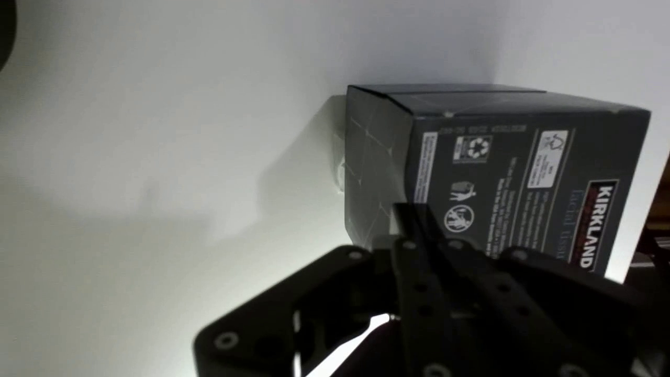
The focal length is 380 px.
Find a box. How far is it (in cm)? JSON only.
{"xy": [507, 157], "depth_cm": 17.0}
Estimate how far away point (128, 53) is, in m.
0.280
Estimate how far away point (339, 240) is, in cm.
35.4
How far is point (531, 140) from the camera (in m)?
0.168
